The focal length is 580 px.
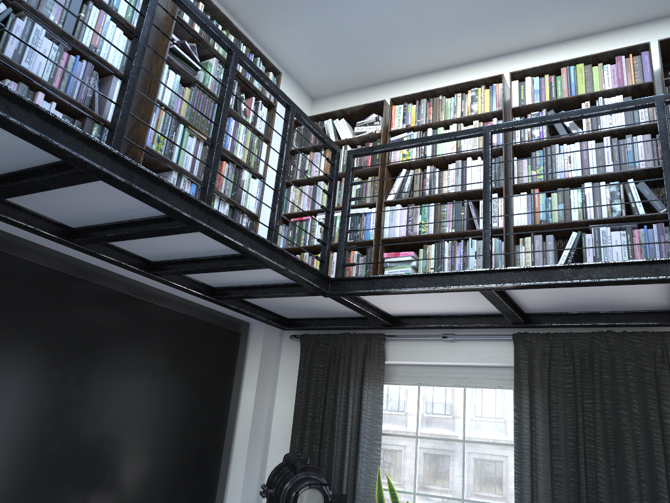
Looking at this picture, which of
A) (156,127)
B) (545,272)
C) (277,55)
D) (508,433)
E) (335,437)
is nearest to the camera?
(545,272)

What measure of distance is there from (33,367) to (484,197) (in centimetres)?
242

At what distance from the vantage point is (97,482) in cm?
307

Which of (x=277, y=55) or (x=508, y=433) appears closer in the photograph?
(x=508, y=433)

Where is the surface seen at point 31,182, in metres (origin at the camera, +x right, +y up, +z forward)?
(-1.14, 0.17, 2.18)

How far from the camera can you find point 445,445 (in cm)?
375

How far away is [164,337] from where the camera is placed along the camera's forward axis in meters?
3.57

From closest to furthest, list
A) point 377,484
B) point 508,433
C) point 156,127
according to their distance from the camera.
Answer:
1. point 156,127
2. point 377,484
3. point 508,433

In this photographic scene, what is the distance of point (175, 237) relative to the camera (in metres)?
2.85

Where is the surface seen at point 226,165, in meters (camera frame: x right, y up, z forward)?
(-0.69, 0.40, 3.66)

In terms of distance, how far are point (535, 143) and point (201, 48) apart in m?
2.20

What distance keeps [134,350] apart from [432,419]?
1958mm

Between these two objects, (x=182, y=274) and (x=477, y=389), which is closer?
(x=182, y=274)

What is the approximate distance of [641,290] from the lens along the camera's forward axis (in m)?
2.93

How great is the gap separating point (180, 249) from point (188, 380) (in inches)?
43.6

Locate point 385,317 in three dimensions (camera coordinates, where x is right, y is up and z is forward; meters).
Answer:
(0.34, -0.61, 3.95)

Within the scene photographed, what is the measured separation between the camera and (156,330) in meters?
3.52

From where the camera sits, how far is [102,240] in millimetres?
2789

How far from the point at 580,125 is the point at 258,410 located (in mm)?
2980

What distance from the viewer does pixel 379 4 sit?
4.05 meters

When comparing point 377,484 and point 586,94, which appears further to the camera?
point 586,94

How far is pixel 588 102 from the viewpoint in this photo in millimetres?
3683

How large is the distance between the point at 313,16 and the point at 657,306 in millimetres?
2941
